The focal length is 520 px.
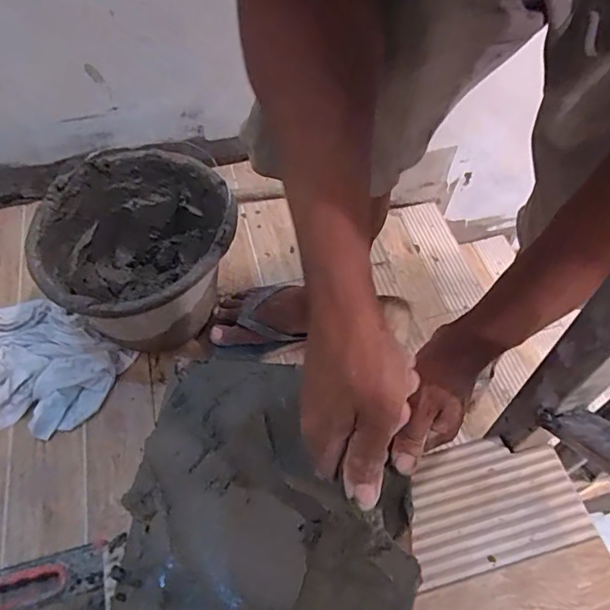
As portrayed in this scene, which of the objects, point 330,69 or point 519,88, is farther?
point 519,88

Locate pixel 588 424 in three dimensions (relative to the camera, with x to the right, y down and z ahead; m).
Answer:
(0.209, 0.088, 0.380)

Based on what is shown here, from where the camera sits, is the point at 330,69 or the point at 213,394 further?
the point at 213,394

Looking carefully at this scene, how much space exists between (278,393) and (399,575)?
186 millimetres

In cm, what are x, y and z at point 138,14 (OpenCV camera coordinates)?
(-26.1, -45.5, 80.9)

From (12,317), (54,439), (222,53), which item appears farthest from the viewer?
(222,53)

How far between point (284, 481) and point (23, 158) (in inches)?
30.89

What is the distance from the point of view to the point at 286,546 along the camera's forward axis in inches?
15.94

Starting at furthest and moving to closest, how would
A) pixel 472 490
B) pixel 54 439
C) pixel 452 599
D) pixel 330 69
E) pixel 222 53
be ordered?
pixel 222 53, pixel 54 439, pixel 472 490, pixel 452 599, pixel 330 69

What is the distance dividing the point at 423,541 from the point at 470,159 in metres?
0.985

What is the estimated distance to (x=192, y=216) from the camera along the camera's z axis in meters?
0.847

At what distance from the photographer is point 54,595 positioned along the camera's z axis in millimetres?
599

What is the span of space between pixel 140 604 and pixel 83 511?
34.4 centimetres

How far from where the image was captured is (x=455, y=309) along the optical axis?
3.739ft

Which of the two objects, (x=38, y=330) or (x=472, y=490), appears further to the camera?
(x=38, y=330)

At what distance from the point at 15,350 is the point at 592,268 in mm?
769

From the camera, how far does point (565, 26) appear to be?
0.474 metres

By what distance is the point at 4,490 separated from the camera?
69.2 cm

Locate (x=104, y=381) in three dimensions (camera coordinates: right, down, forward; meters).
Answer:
(-0.299, 0.114, 0.766)

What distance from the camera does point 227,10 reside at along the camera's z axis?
34.30 inches

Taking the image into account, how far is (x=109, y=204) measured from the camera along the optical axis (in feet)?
2.612

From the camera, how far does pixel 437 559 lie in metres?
0.416

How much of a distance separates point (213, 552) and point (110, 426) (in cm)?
40.7
